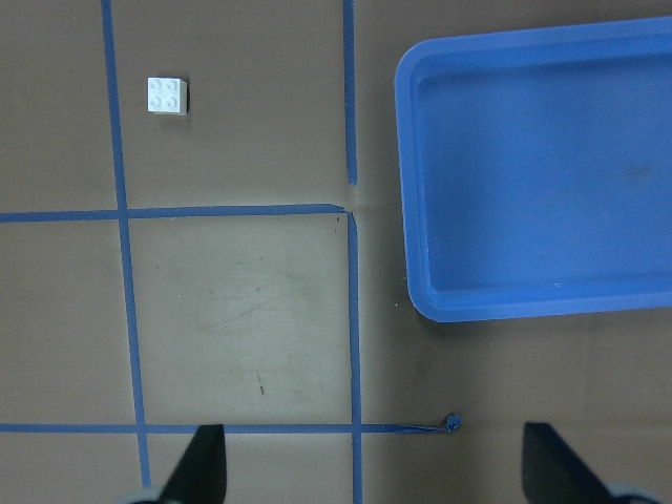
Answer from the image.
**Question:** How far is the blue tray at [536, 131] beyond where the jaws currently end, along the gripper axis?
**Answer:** 33.0cm.

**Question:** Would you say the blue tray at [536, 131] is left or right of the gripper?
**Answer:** Right.

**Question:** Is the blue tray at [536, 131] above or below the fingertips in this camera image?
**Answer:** Above.

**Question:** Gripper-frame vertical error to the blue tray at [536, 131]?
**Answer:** Up by 14.3cm.

